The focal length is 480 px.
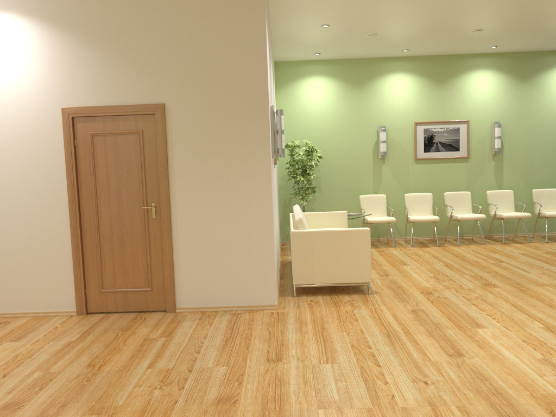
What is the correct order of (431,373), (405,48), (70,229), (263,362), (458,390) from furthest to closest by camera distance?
(405,48), (70,229), (263,362), (431,373), (458,390)

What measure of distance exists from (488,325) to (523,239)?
5.04 meters

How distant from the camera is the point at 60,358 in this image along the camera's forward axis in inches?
151

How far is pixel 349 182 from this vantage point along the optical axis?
29.2 feet

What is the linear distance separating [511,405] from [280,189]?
641 centimetres

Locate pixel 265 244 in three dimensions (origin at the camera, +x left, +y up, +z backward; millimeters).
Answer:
(124, -367, -4891)

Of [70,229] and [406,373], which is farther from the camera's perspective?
[70,229]

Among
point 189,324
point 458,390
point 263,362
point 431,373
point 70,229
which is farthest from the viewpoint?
point 70,229

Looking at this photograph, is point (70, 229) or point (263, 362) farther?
point (70, 229)

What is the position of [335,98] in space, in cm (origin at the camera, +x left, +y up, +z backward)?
(-104, 201, -877)

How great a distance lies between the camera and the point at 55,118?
4.81 meters

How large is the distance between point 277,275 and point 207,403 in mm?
3019

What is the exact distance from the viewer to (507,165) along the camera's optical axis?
8.83 metres

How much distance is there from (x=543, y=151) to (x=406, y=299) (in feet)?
17.9

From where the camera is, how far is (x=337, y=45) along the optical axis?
25.4 ft

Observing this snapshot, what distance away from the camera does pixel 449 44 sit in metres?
7.93

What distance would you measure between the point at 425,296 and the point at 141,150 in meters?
3.37

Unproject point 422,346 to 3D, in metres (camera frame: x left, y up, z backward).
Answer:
(-1.14, -1.09, -3.81)

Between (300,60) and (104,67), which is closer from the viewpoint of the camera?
(104,67)

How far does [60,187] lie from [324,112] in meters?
5.21

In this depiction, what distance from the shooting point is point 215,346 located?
3980mm

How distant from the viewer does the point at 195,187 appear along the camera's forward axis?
485 cm

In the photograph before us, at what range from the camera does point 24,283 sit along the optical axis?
4.97 meters
